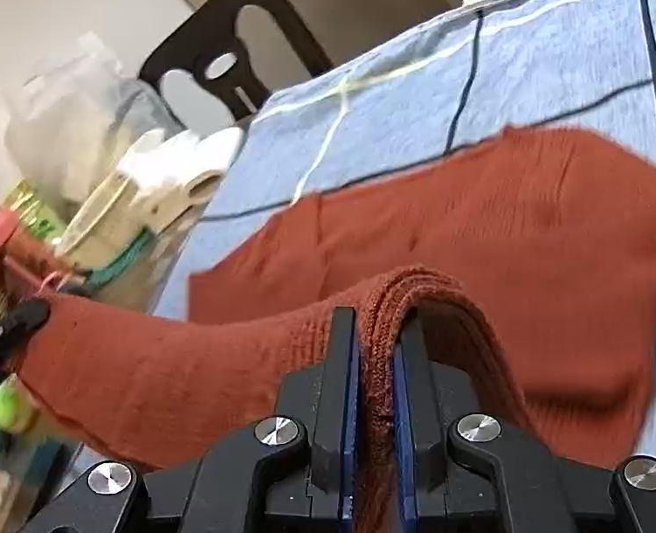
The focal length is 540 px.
1. Range to the surface at x=12, y=107, in centimetres?
about 88.2 cm
2. Range to the surface at x=607, y=308, in centimetres?
about 20.5 cm
3. Range to the surface at x=267, y=92, in centimetres?
about 98.6 cm
4. Range to the surface at x=639, y=32, in centimetres?
about 30.4 cm
5. Range to the surface at x=571, y=31, in centimetres?
about 36.0 cm
6. Range to the surface at x=609, y=107, in centimetres?
about 28.9 cm
7. What's the range from the camera to the surface at x=331, y=158, in centimetres?
about 50.5 cm
8. So how far is the surface at x=609, y=107 from the surface at x=331, y=158, in centimetres?
about 27.5 cm
